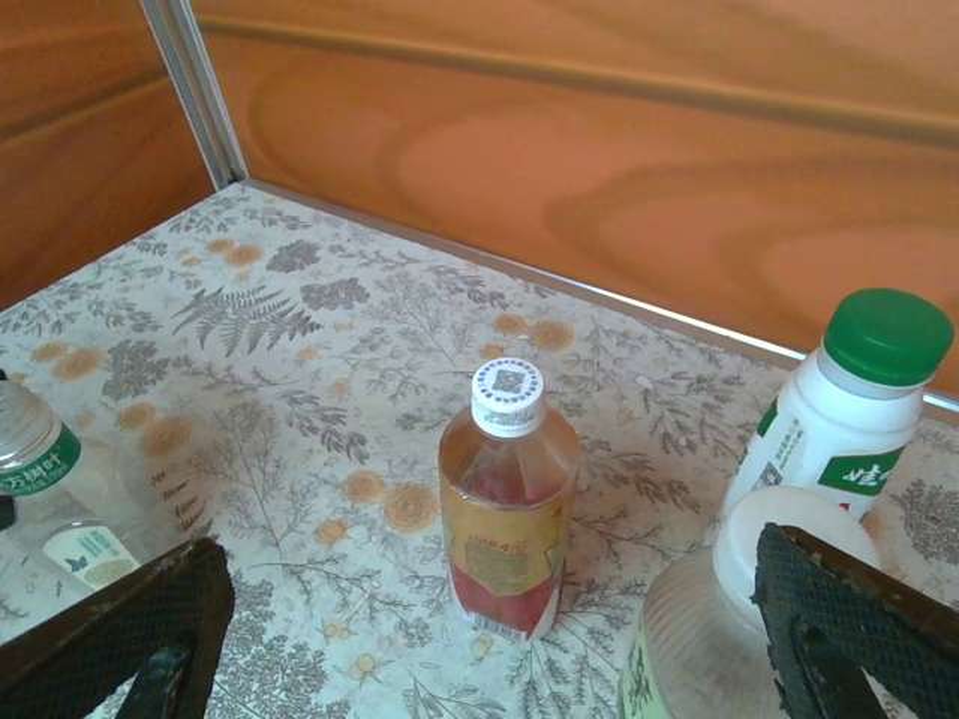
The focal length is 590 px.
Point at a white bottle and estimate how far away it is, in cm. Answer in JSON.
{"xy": [821, 435], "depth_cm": 24.2}
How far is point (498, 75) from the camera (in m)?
0.521
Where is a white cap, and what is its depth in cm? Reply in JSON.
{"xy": [508, 396], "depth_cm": 22.7}
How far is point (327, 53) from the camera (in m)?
0.613
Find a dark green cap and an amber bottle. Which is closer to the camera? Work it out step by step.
Dark green cap: at (887, 333), depth ≈ 21.5 cm
Amber bottle: at (507, 525), depth ≈ 24.9 cm
Depths: 21.5 < 24.9
Answer: dark green cap
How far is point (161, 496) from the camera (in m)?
0.419
